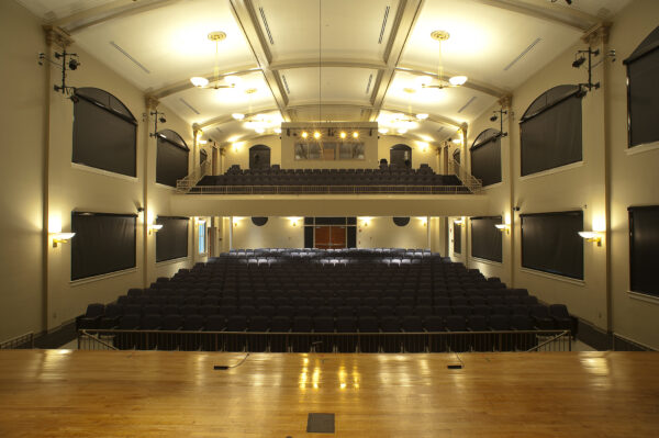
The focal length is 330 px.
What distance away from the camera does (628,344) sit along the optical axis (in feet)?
24.6

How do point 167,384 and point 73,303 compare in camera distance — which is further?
point 73,303

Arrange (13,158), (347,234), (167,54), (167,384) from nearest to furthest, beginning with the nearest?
(167,384) → (13,158) → (167,54) → (347,234)

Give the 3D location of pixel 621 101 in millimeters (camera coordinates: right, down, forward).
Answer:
(7080, -2854, 8070)

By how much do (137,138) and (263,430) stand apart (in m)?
13.1

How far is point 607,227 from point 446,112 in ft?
35.7

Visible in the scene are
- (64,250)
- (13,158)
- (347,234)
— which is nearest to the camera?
(13,158)

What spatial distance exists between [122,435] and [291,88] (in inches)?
648

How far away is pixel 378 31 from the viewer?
11.9 m

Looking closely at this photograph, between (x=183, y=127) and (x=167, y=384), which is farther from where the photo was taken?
(x=183, y=127)

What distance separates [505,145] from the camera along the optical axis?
543 inches

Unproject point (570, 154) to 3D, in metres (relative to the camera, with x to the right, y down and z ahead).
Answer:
(7.28, -1.96, 10.04)

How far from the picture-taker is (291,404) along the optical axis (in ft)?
12.5

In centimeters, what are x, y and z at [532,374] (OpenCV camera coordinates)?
(273, 210, 448)

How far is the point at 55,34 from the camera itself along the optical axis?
864 cm

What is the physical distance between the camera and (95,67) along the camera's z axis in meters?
10.7

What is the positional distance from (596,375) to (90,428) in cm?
607

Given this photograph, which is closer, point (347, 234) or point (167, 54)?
point (167, 54)

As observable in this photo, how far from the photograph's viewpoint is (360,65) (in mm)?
13953

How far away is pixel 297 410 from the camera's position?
3.69m

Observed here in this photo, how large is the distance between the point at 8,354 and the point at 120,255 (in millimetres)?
7382

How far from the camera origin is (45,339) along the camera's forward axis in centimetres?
836

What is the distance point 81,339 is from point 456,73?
1474 cm
